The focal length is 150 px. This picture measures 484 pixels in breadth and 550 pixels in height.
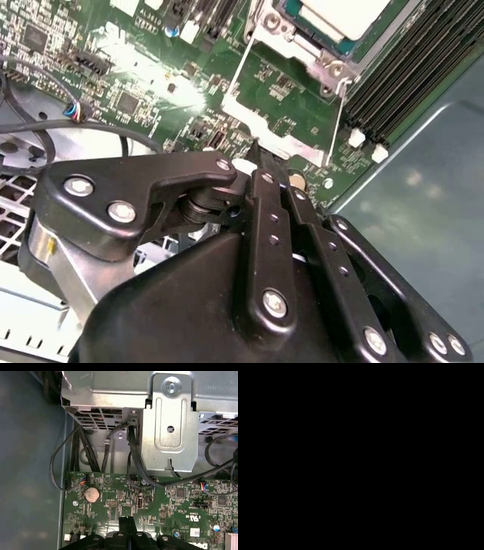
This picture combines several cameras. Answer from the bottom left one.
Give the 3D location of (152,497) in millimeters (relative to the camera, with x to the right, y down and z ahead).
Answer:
(47, 49, 205)

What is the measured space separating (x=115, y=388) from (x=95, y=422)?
65mm

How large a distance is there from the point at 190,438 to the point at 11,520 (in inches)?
6.19

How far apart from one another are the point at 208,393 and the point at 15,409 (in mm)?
156

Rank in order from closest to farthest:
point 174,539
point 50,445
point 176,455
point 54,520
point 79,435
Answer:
point 174,539 < point 176,455 < point 50,445 < point 54,520 < point 79,435

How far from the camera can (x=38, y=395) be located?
5.31 inches

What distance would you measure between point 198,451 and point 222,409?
0.329ft

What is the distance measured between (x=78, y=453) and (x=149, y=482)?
12.0 centimetres

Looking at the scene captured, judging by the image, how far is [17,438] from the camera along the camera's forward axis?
0.111 meters

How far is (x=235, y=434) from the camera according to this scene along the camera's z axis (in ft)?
0.611

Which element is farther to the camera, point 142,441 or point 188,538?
point 188,538

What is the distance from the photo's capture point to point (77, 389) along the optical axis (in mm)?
129

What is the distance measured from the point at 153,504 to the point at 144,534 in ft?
0.336

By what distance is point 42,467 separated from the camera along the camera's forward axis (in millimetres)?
152

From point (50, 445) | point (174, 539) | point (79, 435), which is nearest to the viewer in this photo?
point (174, 539)

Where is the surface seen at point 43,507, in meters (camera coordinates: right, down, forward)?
(-0.081, 0.049, 0.158)

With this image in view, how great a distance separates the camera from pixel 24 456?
0.122m

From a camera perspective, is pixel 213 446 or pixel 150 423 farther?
pixel 213 446

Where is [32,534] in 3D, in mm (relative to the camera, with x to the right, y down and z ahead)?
(-82, 70, 140)

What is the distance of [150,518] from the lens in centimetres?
20.4

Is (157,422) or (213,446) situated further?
(213,446)

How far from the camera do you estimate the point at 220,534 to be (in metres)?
0.202

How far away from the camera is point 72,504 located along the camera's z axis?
207mm
